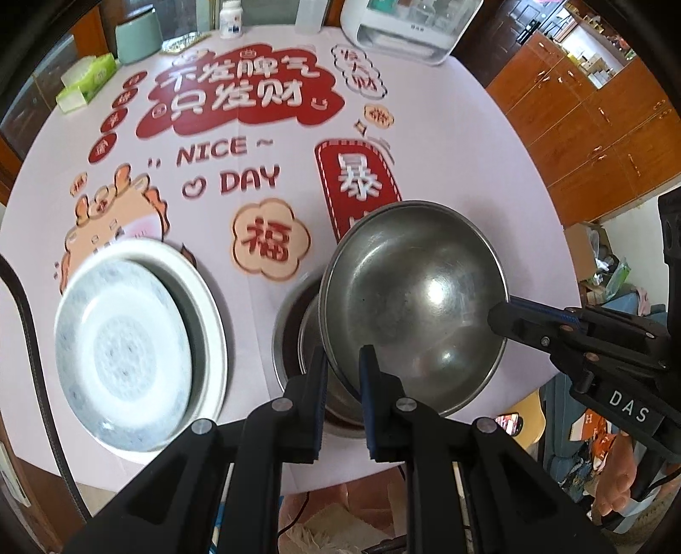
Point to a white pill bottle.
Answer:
(232, 16)

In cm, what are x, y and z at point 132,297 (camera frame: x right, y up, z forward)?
(-19.9, -0.8, 19.5)

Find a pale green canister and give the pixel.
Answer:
[138, 36]

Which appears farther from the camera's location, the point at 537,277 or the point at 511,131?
the point at 511,131

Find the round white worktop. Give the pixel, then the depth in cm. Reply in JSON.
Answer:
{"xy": [264, 204], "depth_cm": 26.6}

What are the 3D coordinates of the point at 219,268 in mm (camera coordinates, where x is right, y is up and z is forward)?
(-118, 21, 241)

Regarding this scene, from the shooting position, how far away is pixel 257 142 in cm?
28.3

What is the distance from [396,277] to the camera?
0.144 m

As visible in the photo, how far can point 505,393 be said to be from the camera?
0.290m

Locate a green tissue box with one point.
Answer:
[89, 76]

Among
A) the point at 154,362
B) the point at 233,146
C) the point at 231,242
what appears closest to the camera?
the point at 154,362

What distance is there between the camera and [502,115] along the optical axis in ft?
1.540

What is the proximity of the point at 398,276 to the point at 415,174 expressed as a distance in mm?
247

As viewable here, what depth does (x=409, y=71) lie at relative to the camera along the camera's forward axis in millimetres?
409

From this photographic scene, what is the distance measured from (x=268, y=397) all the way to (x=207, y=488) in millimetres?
187

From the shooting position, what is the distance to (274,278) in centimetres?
25.2

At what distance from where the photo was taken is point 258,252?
10.01 inches

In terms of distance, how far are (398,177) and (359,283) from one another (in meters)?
0.242

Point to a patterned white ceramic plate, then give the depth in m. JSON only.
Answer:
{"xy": [124, 353], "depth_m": 0.185}

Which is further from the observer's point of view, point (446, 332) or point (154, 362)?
point (154, 362)

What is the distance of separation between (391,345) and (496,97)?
2430 millimetres

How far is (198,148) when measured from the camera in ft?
0.862

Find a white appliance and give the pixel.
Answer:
[408, 30]
